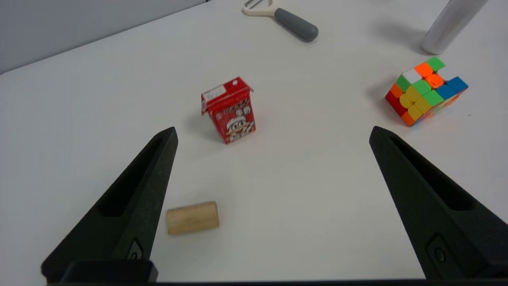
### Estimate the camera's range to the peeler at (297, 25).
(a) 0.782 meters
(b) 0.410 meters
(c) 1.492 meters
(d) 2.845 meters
b

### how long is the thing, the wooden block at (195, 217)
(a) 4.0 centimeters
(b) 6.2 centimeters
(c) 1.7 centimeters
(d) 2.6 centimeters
b

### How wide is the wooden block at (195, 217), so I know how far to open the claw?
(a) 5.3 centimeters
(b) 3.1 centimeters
b

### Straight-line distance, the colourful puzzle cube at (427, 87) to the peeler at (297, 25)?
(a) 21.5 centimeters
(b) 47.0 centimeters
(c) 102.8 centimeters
a

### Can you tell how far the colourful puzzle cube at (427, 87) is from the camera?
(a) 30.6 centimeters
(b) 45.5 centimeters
a

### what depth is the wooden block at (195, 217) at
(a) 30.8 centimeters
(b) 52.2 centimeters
a

